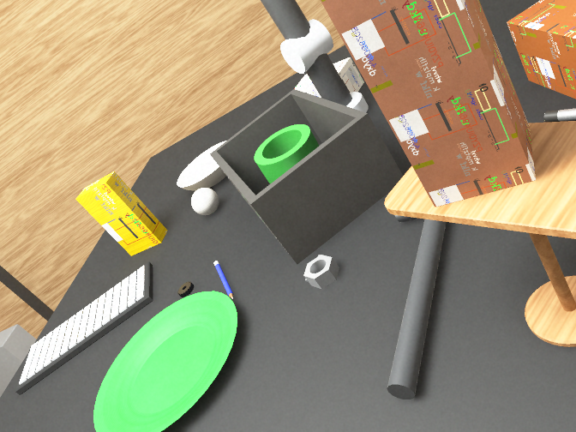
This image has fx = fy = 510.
farther of the keyboard at (87, 327) and the spot at (257, 105) ... spot at (257, 105)
estimated 3D distance, the keyboard at (87, 327) to the ball at (205, 201) (centimetres) ... 32.2
closer to camera (the ball at (205, 201) vs the bowl at (201, 171)) ... ball
the nut at (326, 273) z distance from camera (centimetres) ... 65.2
the spot at (315, 305) z distance from camera (centimetres) ... 64.5
range to the spot at (567, 80) (centimetres) ... 65.6
3D distance between the spot at (399, 270) and the nut at (326, 273) (centimetres) ... 9.4
farther from camera (the spot at (567, 142) vs the spot at (399, 270)) ... spot at (399, 270)
